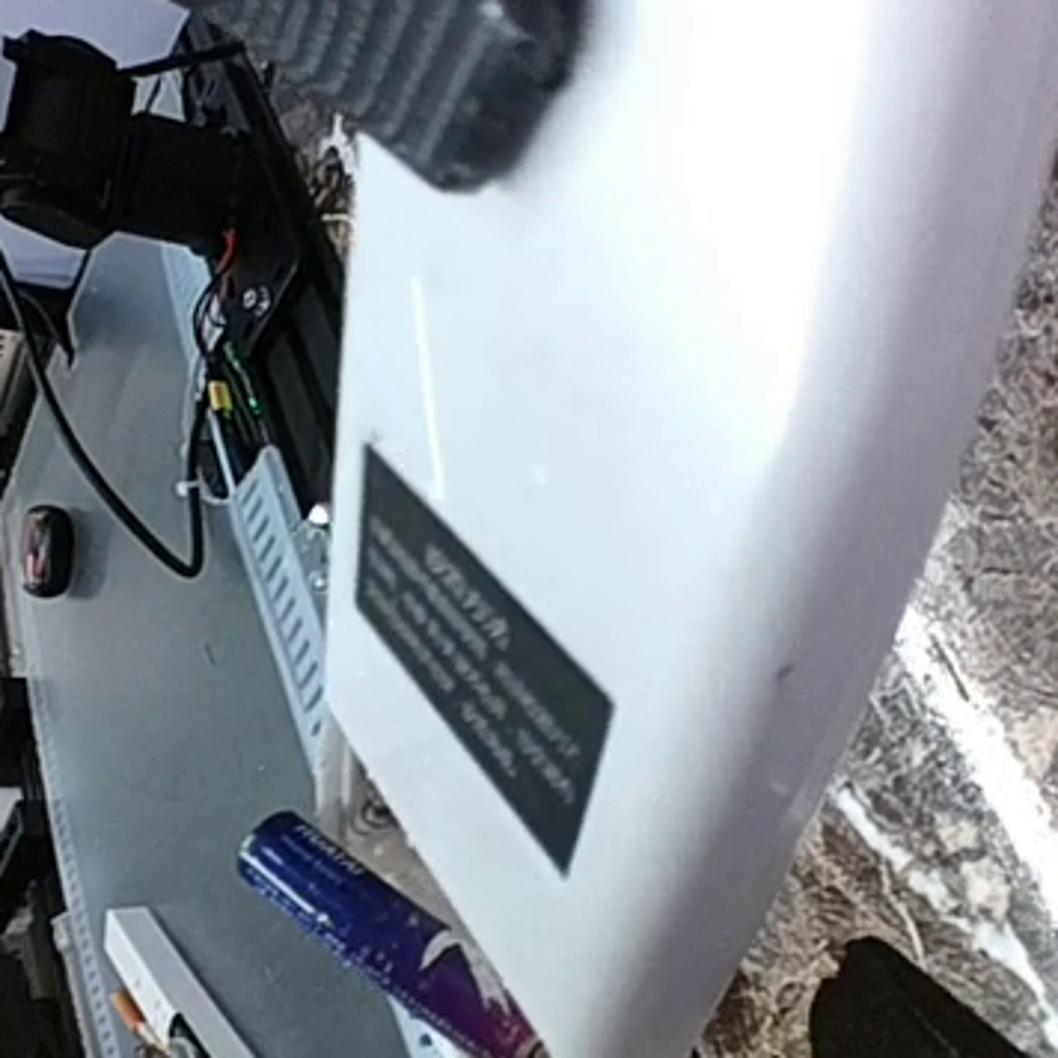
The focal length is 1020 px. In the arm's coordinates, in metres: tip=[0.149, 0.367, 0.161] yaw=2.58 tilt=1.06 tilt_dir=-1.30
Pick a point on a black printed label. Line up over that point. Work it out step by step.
Black printed label: at (500, 682)
Where the gripper would land: (452, 999)
Error right in the image ≈ 0.027 m
Error up in the image ≈ 0.034 m
Image right, in the arm's axes = (cos(yaw), sin(yaw)) = (cos(2.58), sin(2.58)) = (-0.846, 0.533)
Image up, in the arm's axes = (-sin(yaw), cos(yaw)) = (-0.533, -0.846)
Move = error right * image right + error up * image up = 0.027 * (-0.846, 0.533) + 0.034 * (-0.533, -0.846) = (-0.041, -0.014) m
New position = tip + move = (0.149, 0.367) + (-0.041, -0.014) = (0.108, 0.353) m
Length of the move = sqrt((-0.041)^2 + (-0.014)^2) = 0.043 m
Already lined up (within 0.02 m)? 0.043 >= 0.02, so no
